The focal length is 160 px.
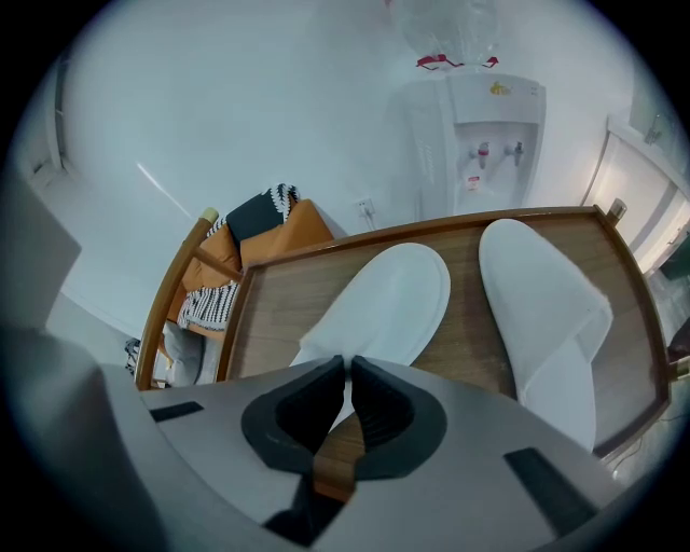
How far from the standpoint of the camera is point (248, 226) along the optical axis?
2.684ft

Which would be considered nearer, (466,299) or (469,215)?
(466,299)

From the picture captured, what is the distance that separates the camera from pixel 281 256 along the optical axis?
0.27 meters

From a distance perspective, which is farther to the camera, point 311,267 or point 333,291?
point 311,267

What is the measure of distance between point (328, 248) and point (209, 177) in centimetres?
97.2

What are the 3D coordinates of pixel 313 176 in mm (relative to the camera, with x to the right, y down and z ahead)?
(-157, -457, 655)

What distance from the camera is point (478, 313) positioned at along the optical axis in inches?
5.09

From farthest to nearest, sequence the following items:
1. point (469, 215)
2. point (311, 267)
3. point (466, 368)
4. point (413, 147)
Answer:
1. point (413, 147)
2. point (311, 267)
3. point (469, 215)
4. point (466, 368)

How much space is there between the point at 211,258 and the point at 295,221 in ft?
1.55

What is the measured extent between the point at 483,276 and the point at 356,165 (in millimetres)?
662

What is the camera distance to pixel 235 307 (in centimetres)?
26.0

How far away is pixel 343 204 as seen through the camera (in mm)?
771

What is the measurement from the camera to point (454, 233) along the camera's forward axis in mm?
175

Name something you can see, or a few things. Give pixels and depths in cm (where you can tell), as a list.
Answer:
- slipper (378, 308)
- brown wood-grain table (470, 319): 13.0 cm

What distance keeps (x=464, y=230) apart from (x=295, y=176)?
0.74 m

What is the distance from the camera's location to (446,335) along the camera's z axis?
0.13m

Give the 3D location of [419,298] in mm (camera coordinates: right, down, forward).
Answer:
(66, 19, 143)

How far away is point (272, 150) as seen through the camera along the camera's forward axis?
21.77 inches
